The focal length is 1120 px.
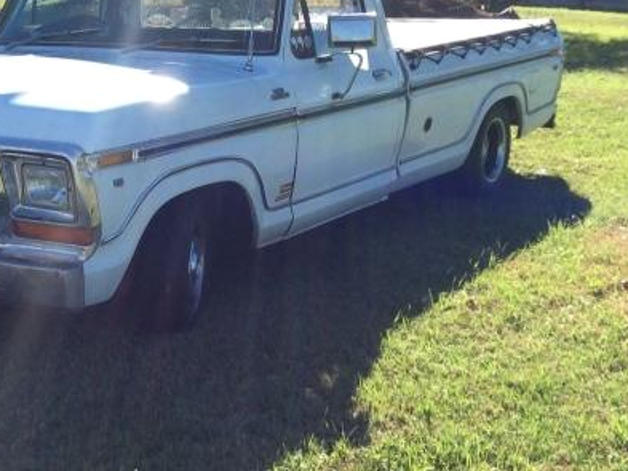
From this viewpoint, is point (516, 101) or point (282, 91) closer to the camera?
point (282, 91)

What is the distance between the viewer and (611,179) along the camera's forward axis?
8857 millimetres

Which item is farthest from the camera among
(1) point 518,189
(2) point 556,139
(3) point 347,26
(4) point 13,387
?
(2) point 556,139

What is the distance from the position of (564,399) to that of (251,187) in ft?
5.54

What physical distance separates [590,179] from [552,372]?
4.12m

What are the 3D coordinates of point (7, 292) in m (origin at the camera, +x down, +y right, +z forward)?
(0.23, -1.21, 4.32)

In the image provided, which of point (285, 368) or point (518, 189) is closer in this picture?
point (285, 368)

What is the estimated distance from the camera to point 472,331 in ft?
18.0

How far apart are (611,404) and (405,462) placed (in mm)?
1058

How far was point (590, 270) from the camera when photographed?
6.45 meters

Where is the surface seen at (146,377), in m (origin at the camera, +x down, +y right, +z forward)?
(0.62, -0.73, 4.81)

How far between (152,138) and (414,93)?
2.61 m

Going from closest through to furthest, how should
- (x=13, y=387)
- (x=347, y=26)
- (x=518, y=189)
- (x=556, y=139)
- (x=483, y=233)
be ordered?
(x=13, y=387) < (x=347, y=26) < (x=483, y=233) < (x=518, y=189) < (x=556, y=139)

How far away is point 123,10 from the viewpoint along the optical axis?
5.80 metres

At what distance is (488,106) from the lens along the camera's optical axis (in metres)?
7.86

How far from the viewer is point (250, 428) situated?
4.44 m

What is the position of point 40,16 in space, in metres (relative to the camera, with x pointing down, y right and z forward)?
(-1.19, -1.48, 5.96)

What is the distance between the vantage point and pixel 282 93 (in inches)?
214

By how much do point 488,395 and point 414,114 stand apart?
246 centimetres

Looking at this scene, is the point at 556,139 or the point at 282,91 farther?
the point at 556,139

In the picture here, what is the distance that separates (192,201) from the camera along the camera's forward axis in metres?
4.97

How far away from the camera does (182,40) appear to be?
5.67 m

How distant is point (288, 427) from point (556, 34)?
558 centimetres
